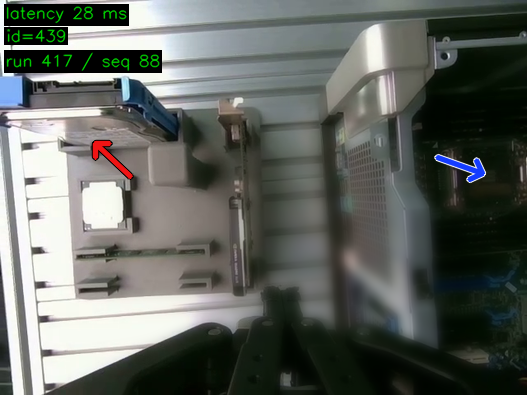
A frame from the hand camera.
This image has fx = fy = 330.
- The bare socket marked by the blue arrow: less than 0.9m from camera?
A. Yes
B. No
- A
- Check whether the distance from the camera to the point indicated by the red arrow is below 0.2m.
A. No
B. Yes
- A
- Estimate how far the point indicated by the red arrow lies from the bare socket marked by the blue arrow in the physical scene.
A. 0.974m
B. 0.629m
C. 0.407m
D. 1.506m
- C
